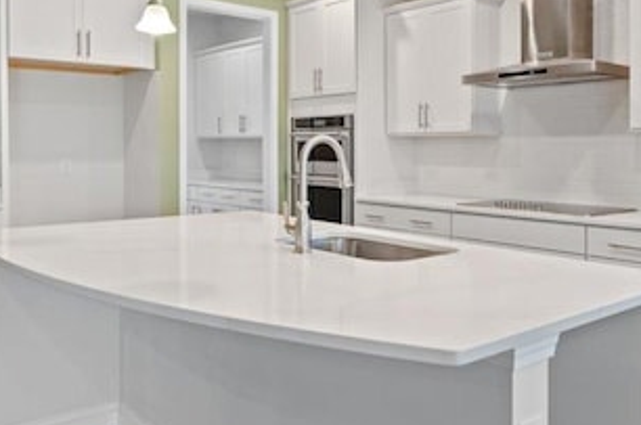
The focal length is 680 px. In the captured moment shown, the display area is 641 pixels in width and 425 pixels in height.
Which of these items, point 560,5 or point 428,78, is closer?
point 560,5

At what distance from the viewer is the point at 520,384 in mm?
1304

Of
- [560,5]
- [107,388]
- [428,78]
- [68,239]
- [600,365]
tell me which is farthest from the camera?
[428,78]

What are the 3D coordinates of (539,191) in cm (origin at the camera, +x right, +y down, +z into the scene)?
(141, -14, 430)

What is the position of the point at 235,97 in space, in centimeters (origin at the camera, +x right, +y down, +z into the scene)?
(-73, -101, 589)

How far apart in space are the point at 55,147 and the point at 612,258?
3.81 m

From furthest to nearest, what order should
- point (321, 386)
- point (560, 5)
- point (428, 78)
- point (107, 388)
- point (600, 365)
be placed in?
point (428, 78) → point (560, 5) → point (107, 388) → point (321, 386) → point (600, 365)

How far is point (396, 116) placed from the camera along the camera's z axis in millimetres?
4863

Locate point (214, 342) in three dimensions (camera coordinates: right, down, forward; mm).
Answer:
(-342, 419, 2287)

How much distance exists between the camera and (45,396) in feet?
9.47

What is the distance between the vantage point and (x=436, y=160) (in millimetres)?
4980

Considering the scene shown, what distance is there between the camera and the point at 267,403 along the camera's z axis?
208 cm

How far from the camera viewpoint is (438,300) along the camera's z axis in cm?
149

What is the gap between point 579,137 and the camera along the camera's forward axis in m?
4.05

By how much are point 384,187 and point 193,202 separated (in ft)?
6.22

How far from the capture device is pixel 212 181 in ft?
21.3

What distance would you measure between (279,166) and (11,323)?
290cm

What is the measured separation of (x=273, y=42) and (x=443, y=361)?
451 centimetres

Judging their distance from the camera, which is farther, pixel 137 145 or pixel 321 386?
pixel 137 145

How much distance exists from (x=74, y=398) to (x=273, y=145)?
2.81 metres

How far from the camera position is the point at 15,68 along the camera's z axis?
4.72 metres

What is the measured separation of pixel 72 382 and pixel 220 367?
995 mm

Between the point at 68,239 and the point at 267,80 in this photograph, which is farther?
the point at 267,80
